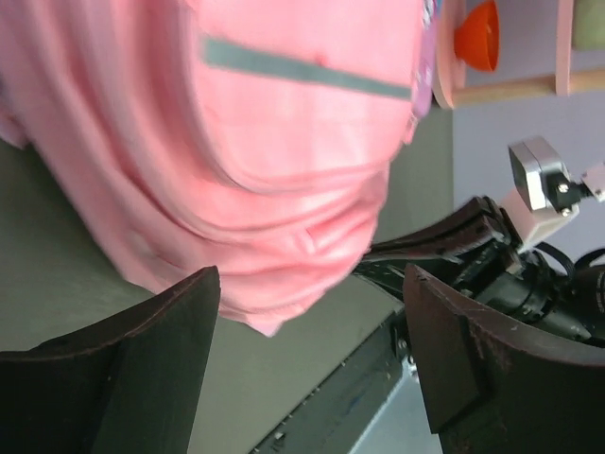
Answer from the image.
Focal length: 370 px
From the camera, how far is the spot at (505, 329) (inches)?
3.2 in

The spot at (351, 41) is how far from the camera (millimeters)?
207 mm

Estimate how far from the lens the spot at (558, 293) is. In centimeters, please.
29.3 cm

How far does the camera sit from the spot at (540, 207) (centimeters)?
25.8 cm

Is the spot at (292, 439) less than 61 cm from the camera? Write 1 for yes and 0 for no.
1

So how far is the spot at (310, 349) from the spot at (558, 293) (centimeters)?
22.7 cm

